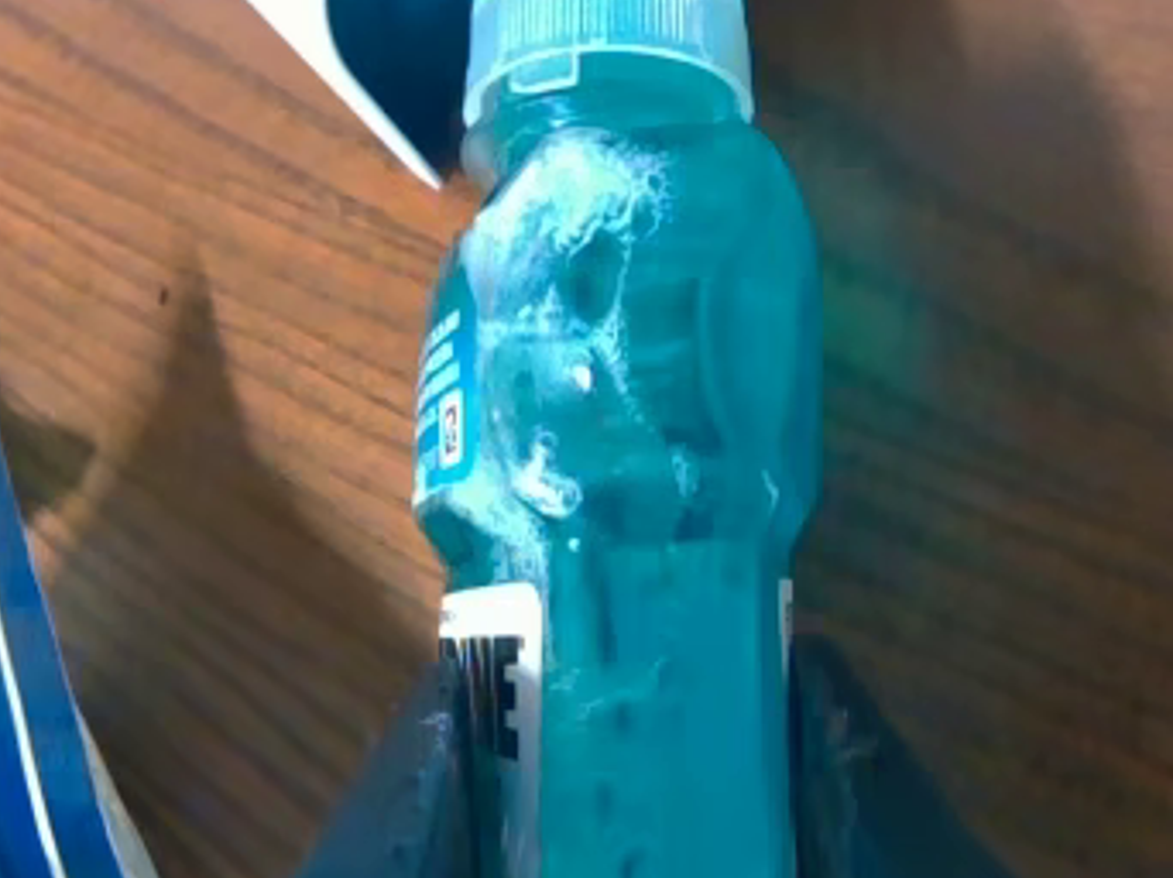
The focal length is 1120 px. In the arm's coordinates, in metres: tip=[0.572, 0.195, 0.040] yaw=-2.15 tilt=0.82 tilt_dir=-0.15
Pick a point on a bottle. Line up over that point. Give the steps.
Bottle: at (615, 420)
Spot straight below the gripper: (591, 750)
Gap right in the picture ~ 0.013 m
Gap up in the picture ~ 0.023 m
Picture right, in the arm's axes = (cos(yaw), sin(yaw)) = (cos(-2.15), sin(-2.15)) = (-0.547, -0.837)
Picture up, in the arm's axes = (-sin(yaw), cos(yaw)) = (0.837, -0.547)
Move = gap right * picture right + gap up * picture up = 0.013 * (-0.547, -0.837) + 0.023 * (0.837, -0.547) = (0.012, -0.023) m
Goal = tip + move = (0.572, 0.195) + (0.012, -0.023) = (0.584, 0.172) m
Length of the move = sqrt(0.012**2 + (-0.023)**2) = 0.026 m
Lined up already (within 0.02 m)? 0.026 >= 0.02, so no
